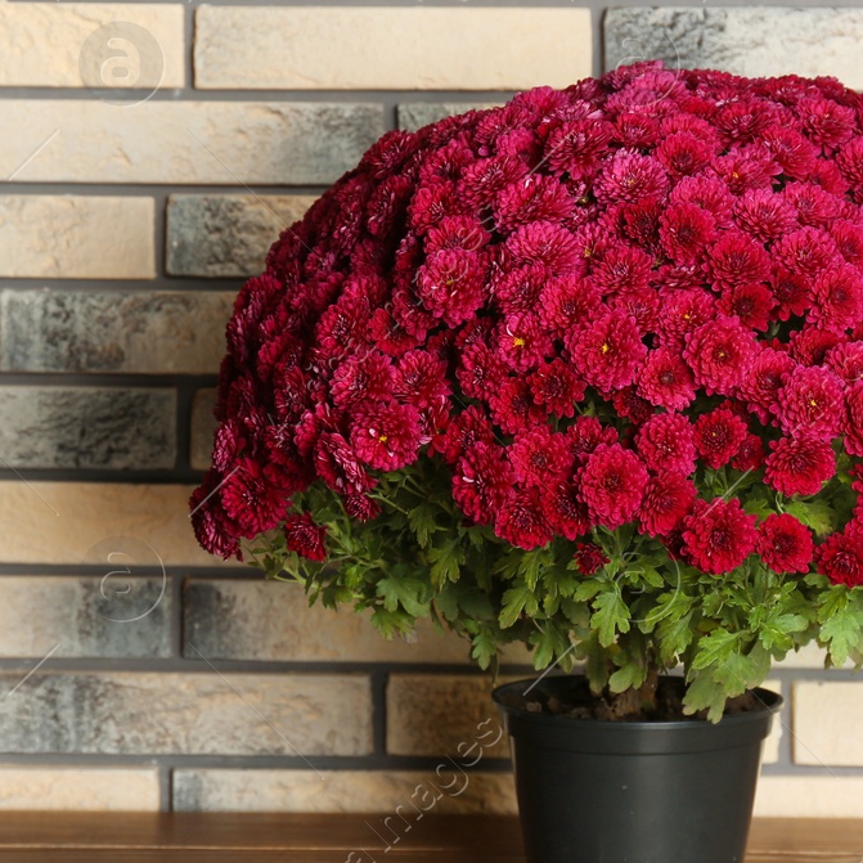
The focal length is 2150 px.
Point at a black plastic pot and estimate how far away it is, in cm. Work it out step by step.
Location: (633, 809)
Edges: (516, 760), (742, 857)
Size in the image = √((742 - 516)² + (857 - 760)²) = 246 px
Physical size ≈ 12.3 cm
Distance from the camera = focal length · physical size / size in the image = 2150 · 12.3 / 246 = 107.5 cm
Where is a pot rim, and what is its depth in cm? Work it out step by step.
Location: (635, 726)
Edges: (495, 705), (771, 727)
Size in the image = √((771 - 495)² + (727 - 705)²) = 277 px
Physical size ≈ 13.8 cm
Distance from the camera = focal length · physical size / size in the image = 2150 · 13.8 / 277 = 107.1 cm
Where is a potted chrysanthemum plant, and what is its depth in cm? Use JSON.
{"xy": [673, 427], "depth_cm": 95.8}
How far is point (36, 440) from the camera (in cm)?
128.5
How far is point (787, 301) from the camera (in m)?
0.97
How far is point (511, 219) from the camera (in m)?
1.00
